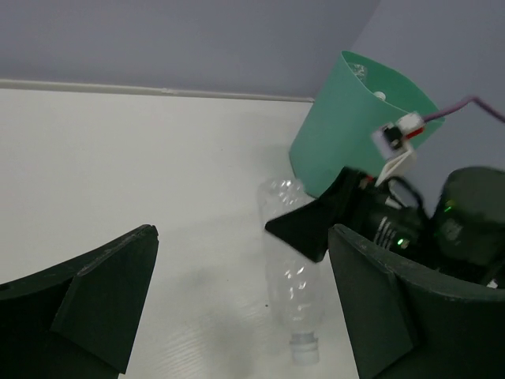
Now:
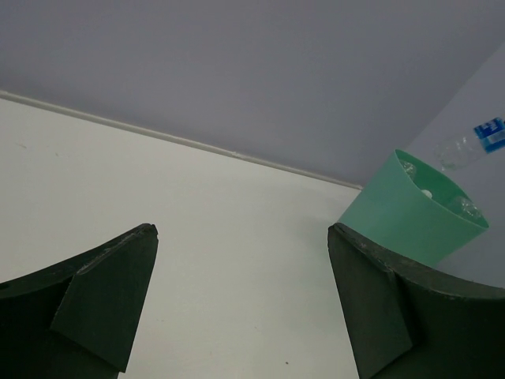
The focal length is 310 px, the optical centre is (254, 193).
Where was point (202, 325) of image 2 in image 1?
[167, 294]
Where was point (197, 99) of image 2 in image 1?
[99, 30]
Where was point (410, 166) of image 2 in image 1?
[361, 68]
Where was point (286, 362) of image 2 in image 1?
[265, 304]
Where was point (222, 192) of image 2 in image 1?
[160, 139]
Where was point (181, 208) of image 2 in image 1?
[114, 169]
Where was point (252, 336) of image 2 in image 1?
[224, 289]
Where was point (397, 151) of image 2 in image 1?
[344, 53]
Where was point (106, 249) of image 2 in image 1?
on the gripper
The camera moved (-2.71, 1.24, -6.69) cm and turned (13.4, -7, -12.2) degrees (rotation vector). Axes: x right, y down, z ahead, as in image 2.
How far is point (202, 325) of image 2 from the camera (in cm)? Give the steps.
Same point in image 1: (167, 294)
Lens distortion: small
Corrected for the turn = (167, 294) rotated by (-13.4, 7, 12.2) degrees = (171, 358)
Parallax in y = 358 - 325 = 33 px
Pixels from centre = 358 - 193 = 165 px
Depth = (focal length * move down - pixels from centre * move ahead) / parallax = (310 * 1.24 - 165 * (-6.69)) / 33 = (384.4 - (-1103.85)) / 33 = 1488.25 / 33 = 45.1 cm
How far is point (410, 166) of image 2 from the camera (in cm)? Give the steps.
Same point in image 1: (361, 68)
Lens distortion: small
Corrected for the turn = (361, 68) rotated by (-13.4, 7, 12.2) degrees = (415, 170)
Parallax in x = 415 - 410 = 5 px, too small to triangulate
Estimated depth ≈ 69.6 cm
